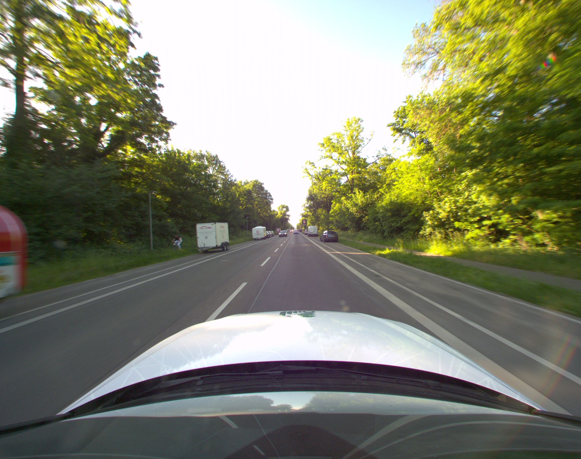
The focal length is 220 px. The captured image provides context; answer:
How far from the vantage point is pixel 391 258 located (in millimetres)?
11309

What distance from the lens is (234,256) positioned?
1328cm

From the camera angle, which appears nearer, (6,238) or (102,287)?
(6,238)

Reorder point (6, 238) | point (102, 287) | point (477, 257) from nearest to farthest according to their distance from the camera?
point (6, 238), point (102, 287), point (477, 257)

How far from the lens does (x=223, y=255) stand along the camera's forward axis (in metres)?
14.7

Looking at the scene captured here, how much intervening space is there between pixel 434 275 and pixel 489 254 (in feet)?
18.3

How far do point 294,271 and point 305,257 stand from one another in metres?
3.73

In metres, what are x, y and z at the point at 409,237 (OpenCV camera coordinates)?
(11.33, 0.86, 21.48)

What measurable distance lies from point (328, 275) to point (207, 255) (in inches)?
430

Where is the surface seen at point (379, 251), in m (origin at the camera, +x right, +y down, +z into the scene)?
(5.64, 1.52, 14.46)

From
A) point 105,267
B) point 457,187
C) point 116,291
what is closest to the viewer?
point 116,291

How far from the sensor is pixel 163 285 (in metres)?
6.57

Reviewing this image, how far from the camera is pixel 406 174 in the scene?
59.9 feet

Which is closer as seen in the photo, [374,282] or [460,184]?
[374,282]

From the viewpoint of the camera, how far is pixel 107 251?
1429 centimetres

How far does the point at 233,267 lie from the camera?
29.8 ft

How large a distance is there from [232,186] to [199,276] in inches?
2170

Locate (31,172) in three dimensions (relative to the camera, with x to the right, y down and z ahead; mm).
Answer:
(-11309, -2382, 9358)

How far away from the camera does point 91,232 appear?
52.7ft

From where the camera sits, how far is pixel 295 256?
39.1 feet

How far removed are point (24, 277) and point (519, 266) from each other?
49.6 ft

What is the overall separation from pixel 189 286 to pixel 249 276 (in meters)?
1.78

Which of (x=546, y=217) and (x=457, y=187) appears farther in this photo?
(x=457, y=187)
